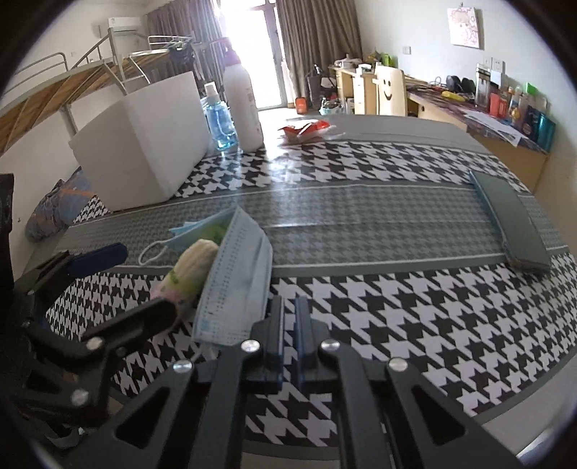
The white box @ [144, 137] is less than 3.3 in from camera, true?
No.
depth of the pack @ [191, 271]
5.3 in.
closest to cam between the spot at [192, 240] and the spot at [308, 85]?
The spot at [192, 240].
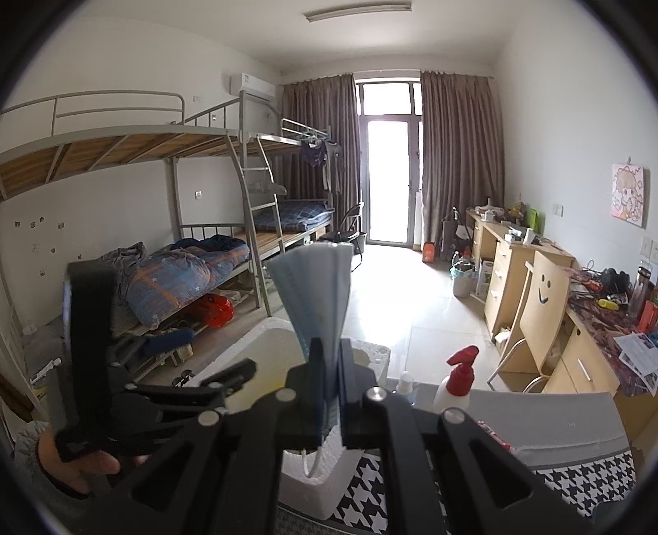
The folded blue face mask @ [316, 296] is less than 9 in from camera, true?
Yes.
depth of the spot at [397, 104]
117.1 in.
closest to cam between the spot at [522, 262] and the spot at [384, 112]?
The spot at [522, 262].
